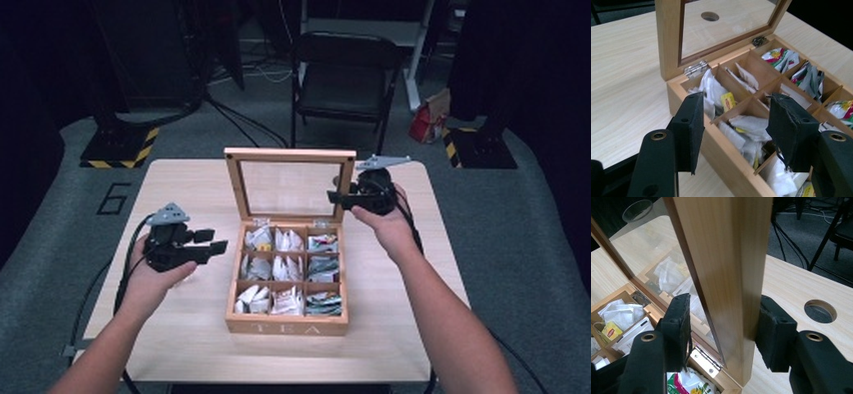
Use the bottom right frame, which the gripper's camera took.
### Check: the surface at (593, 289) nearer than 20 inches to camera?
Yes

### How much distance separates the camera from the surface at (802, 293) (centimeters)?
I'd say 34.9 centimeters.

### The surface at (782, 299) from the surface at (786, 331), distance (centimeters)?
It's about 27.9 centimeters.

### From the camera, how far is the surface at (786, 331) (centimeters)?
The depth is 7.4 centimeters.

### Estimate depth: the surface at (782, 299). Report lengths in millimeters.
340 millimeters, roughly.

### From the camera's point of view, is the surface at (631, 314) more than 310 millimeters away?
No

